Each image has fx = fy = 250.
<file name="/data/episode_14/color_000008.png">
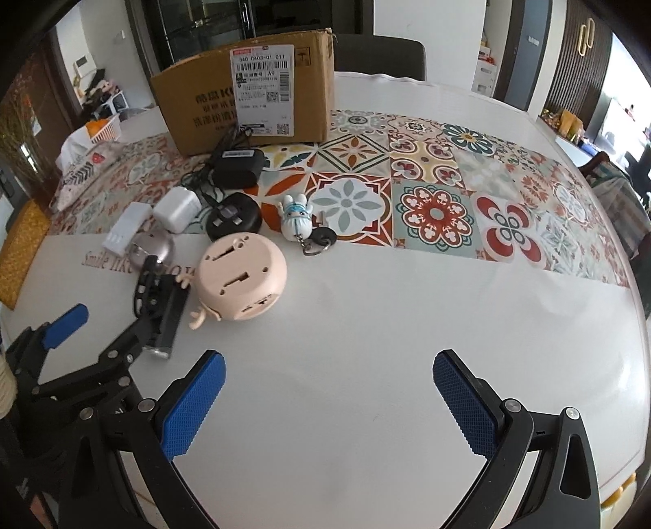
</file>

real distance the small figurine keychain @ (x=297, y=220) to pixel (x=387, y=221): 86 mm.
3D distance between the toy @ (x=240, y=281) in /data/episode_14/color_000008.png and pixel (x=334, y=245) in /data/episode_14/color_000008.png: 88 mm.
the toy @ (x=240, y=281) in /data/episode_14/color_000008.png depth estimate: 162 mm.
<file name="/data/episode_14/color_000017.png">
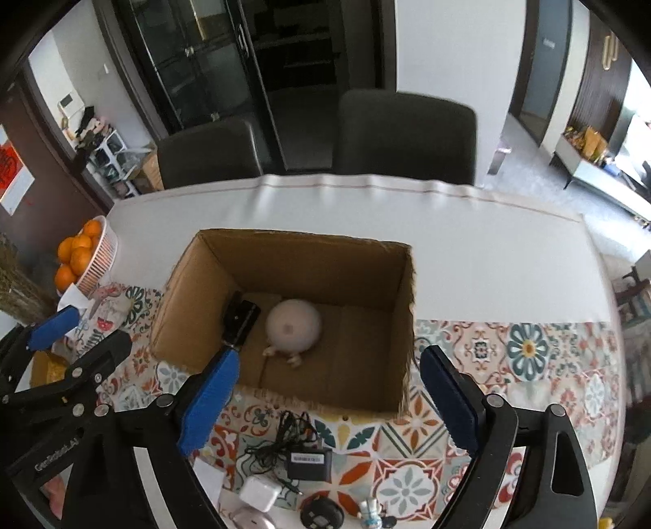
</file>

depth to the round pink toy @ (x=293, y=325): 303 mm.
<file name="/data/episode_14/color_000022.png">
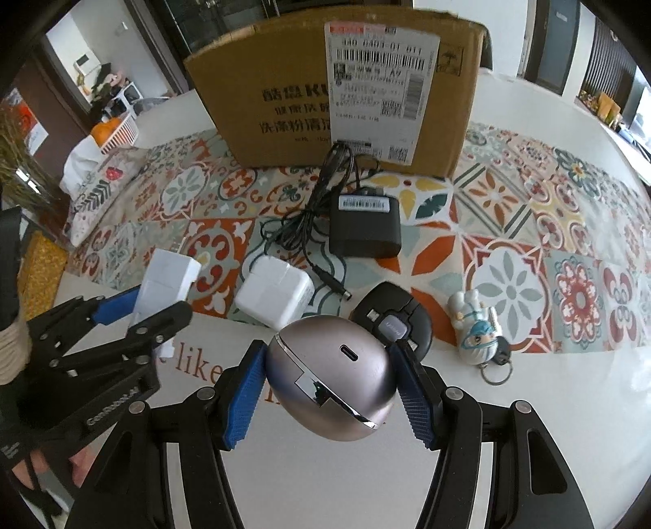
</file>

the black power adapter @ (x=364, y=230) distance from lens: 172 mm.
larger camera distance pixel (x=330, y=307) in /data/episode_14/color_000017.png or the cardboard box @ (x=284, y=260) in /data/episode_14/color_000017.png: Pixel (x=330, y=307) in /data/episode_14/color_000017.png.
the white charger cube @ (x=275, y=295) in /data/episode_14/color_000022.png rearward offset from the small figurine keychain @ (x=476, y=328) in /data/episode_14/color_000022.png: 27 mm.
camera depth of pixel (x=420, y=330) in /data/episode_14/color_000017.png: 325 mm.
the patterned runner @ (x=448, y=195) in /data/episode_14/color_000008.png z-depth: 243 mm.
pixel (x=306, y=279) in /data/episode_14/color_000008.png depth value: 200 mm.
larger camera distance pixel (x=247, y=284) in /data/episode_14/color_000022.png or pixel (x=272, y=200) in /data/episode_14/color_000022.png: Pixel (x=272, y=200) in /data/episode_14/color_000022.png.
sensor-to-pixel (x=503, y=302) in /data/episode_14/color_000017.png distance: 325 mm.
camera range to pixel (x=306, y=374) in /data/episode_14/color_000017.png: 309 mm.
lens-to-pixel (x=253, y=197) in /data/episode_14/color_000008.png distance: 252 mm.
